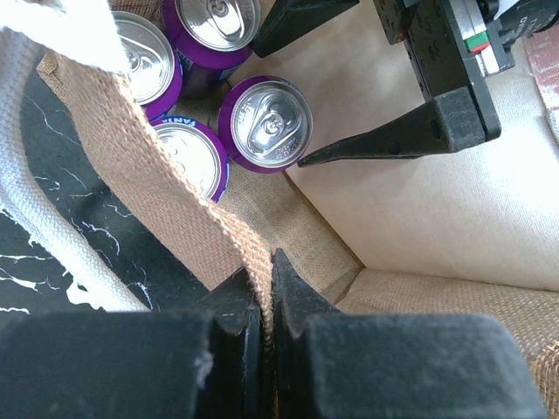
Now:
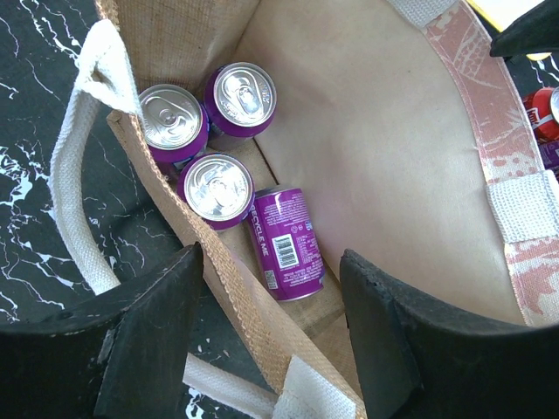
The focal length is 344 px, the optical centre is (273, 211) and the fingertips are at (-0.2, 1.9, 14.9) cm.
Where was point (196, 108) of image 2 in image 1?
[164, 45]
